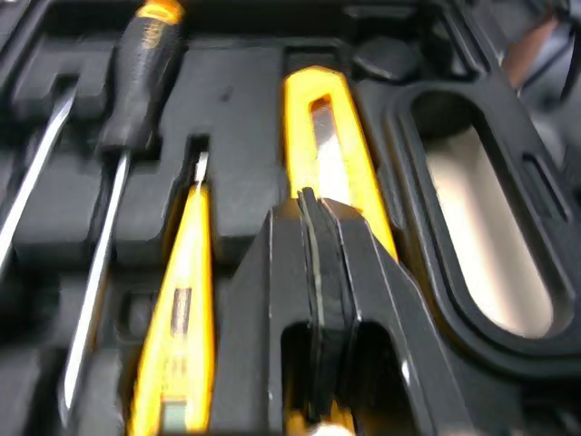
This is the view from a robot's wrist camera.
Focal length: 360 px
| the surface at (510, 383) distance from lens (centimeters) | 8.0 |
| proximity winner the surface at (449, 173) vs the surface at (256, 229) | surface at (256, 229) |
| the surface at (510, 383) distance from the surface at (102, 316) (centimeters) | 9.9 |
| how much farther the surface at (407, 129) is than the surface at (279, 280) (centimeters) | 5.7 |
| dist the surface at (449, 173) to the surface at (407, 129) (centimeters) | 2.7 |
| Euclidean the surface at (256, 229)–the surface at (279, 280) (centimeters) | 3.4 |
